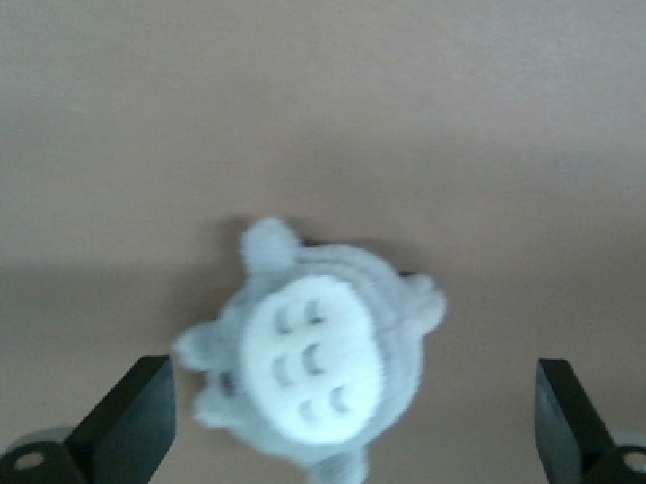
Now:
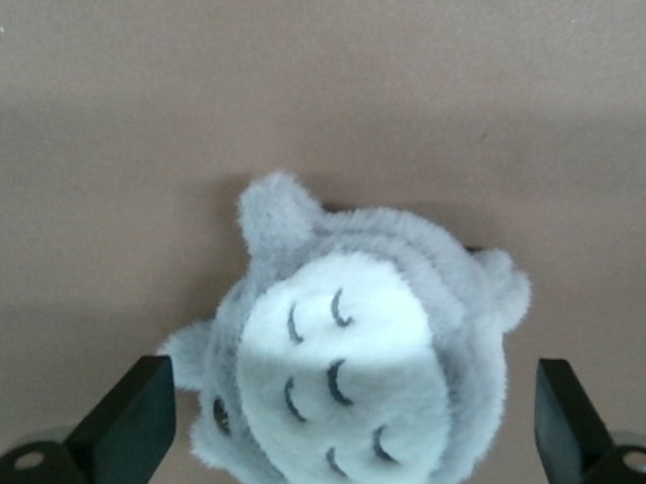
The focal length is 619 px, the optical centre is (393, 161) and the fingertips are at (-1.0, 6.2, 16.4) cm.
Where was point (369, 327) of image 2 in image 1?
[333, 324]
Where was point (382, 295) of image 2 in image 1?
[341, 303]
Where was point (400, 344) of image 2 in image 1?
[352, 336]
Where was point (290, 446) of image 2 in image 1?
[277, 401]
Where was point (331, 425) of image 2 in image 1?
[305, 387]
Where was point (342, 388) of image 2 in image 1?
[314, 362]
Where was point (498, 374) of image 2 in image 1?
[416, 358]
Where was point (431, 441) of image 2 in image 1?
[369, 399]
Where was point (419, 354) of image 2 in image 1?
[364, 342]
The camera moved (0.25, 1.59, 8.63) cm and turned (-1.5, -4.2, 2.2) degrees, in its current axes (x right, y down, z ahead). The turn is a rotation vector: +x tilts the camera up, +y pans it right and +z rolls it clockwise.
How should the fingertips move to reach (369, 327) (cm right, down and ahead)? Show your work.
Match in image 1: (333, 324)
Lens distortion: small, but the point shifts too little to triangulate reliably
Depth by eye ≈ 15.1 cm
Right of the camera = (x - centre x) · depth / focal length = (369 - 393) · 15.1 / 619 = -0.6 cm
Down from the camera = (y - centre y) · depth / focal length = (327 - 161) · 15.1 / 619 = 4.0 cm
From the fingertips = (right, down, depth) - fingertips = (-0.6, 4.0, 15.1) - (-1.0, 6.2, 16.4) = (0.4, -2.2, -1.3) cm
Would the fingertips close on that exact spot? no
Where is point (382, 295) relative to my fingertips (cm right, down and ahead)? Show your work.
Match in image 1: (341, 303)
Lens distortion: small
Without the rotation = (341, 303) rotated by (1.5, 4.2, -2.2) degrees = (392, 287)
Parallax in x = 392 - 382 = 10 px
Pixels from centre = 392 - 393 = -1 px
Depth = (focal length · move right - pixels from centre · move ahead) / parallax = (619 · 0.25 - (-1) · 8.63) / 10 = (154.75 - (-8.63)) / 10 = 163.38 / 10 = 16.3 cm
Right of the camera = (x - centre x) · depth / focal length = (382 - 393) · 16.3 / 619 = -0.3 cm
Down from the camera = (y - centre y) · depth / focal length = (295 - 161) · 16.3 / 619 = 3.5 cm
From the fingertips = (right, down, depth) - fingertips = (-0.3, 3.5, 16.3) - (-1.0, 6.2, 16.4) = (0.7, -2.7, -0.1) cm
Would the fingertips close on that exact spot? no
